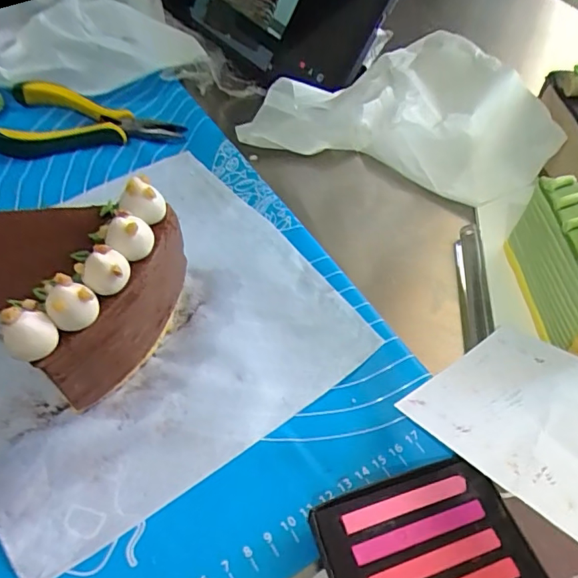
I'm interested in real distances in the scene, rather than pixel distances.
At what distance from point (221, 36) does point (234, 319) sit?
0.27m

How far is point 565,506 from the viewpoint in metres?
0.17

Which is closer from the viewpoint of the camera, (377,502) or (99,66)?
(377,502)

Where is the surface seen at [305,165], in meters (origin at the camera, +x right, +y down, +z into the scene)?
(0.012, -0.085, 0.355)

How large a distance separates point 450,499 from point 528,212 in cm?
16.2

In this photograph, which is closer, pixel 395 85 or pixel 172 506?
pixel 172 506

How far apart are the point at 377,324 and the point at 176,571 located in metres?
0.15

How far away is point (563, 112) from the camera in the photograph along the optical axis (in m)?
0.32

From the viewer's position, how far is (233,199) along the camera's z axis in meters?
0.33

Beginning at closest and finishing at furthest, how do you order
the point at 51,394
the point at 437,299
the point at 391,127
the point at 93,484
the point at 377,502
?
the point at 377,502, the point at 93,484, the point at 51,394, the point at 391,127, the point at 437,299

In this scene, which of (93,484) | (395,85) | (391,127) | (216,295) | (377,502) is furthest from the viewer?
(391,127)

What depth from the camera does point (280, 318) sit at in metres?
0.27

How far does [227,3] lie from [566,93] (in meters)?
0.26

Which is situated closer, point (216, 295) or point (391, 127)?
point (216, 295)

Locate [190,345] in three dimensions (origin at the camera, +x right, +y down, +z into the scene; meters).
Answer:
(-0.050, 0.030, 0.265)

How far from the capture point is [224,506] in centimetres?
21.7

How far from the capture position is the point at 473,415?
8.50 inches

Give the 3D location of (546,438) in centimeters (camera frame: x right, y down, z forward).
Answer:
(10.5, 6.1, 19.5)

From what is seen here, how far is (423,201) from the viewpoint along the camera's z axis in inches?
13.55

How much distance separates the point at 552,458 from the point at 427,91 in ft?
0.79

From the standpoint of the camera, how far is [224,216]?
0.32 metres

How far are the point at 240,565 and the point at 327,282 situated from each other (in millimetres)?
146

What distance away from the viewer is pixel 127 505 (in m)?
0.22
